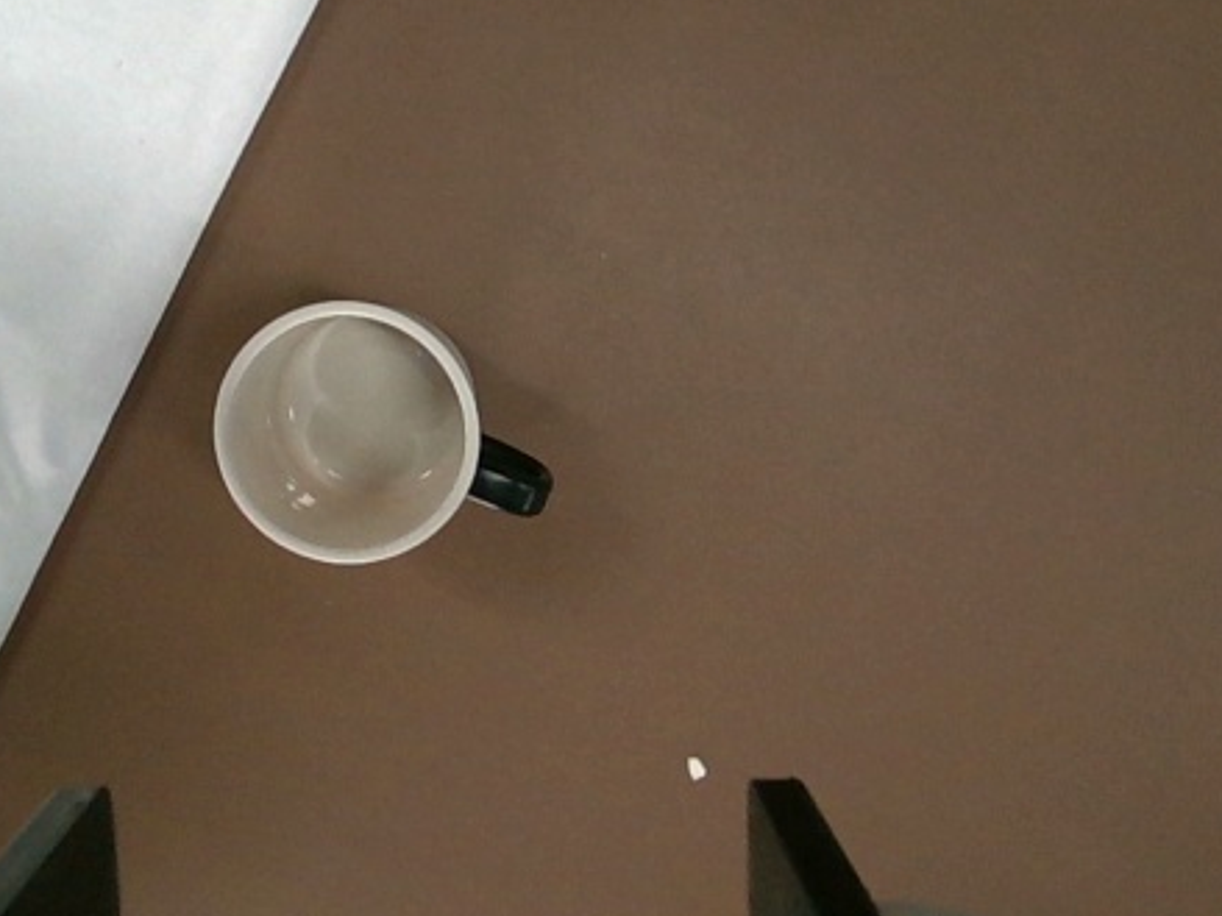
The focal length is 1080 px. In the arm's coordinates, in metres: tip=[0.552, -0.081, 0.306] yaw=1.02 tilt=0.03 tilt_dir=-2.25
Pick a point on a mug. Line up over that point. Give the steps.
Mug: at (352, 449)
Going straight down, the gripper lands at: (488, 491)
Offset right in the image ≈ -0.062 m
Offset up in the image ≈ 0.007 m
Image right, in the arm's axes = (cos(yaw), sin(yaw)) = (cos(1.02), sin(1.02)) = (0.523, 0.852)
Image up, in the arm's axes = (-sin(yaw), cos(yaw)) = (-0.852, 0.523)
Move = offset right × image right + offset up × image up = -0.062 × (0.523, 0.852) + 0.007 × (-0.852, 0.523) = (-0.038, -0.049) m
Goal = tip + move = (0.552, -0.081) + (-0.038, -0.049) = (0.514, -0.130) m
Length of the move = √((-0.038)² + (-0.049)²) = 0.062 m
Lined up before the move (within 0.02 m)? 0.062 ≥ 0.02, so no
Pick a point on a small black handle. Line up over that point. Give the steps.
Small black handle: at (513, 483)
Going straight down, the gripper lands at: (488, 491)
Offset right in the image ≈ 0.010 m
Offset up in the image ≈ 0.004 m
Image right, in the arm's axes = (cos(yaw), sin(yaw)) = (cos(1.02), sin(1.02)) = (0.523, 0.852)
Image up, in the arm's axes = (-sin(yaw), cos(yaw)) = (-0.852, 0.523)
Move = offset right × image right + offset up × image up = 0.010 × (0.523, 0.852) + 0.004 × (-0.852, 0.523) = (0.002, 0.011) m
Goal = tip + move = (0.552, -0.081) + (0.002, 0.011) = (0.554, -0.070) m
Length of the move = √(0.002² + 0.011²) = 0.011 m
Lined up before the move (within 0.02 m)? 0.011 < 0.02, so yes
